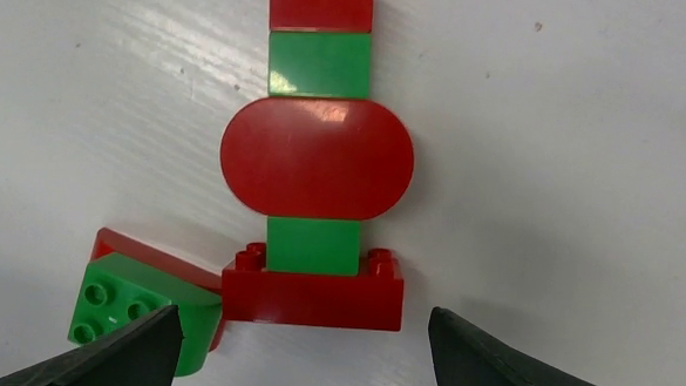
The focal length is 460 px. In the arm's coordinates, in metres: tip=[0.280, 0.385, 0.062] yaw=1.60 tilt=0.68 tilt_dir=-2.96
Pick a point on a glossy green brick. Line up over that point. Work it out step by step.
Glossy green brick: at (301, 245)
Going straight down, the gripper lands at: (308, 307)
Gap right in the picture ~ -0.001 m
Gap up in the picture ~ 0.022 m
Picture right, in the arm's axes = (cos(yaw), sin(yaw)) = (cos(1.60), sin(1.60)) = (-0.029, 1.000)
Picture up, in the arm's axes = (-sin(yaw), cos(yaw)) = (-1.000, -0.029)
Move = gap right * picture right + gap up * picture up = -0.001 * (-0.029, 1.000) + 0.022 * (-1.000, -0.029) = (-0.022, -0.002) m
New position = tip + move = (0.280, 0.385) + (-0.022, -0.002) = (0.258, 0.383) m
Distance to move = sqrt((-0.022)**2 + (-0.002)**2) = 0.022 m
Lined up already (within 0.02 m)? 0.022 >= 0.02, so no
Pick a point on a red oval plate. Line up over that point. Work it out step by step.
Red oval plate: at (301, 157)
Going straight down, the gripper lands at: (308, 307)
Gap right in the picture ~ -0.002 m
Gap up in the picture ~ 0.051 m
Picture right, in the arm's axes = (cos(yaw), sin(yaw)) = (cos(1.60), sin(1.60)) = (-0.029, 1.000)
Picture up, in the arm's axes = (-sin(yaw), cos(yaw)) = (-1.000, -0.029)
Move = gap right * picture right + gap up * picture up = -0.002 * (-0.029, 1.000) + 0.051 * (-1.000, -0.029) = (-0.051, -0.003) m
New position = tip + move = (0.280, 0.385) + (-0.051, -0.003) = (0.229, 0.382) m
Distance to move = sqrt((-0.051)**2 + (-0.003)**2) = 0.051 m
Lined up already (within 0.02 m)? 0.051 >= 0.02, so no
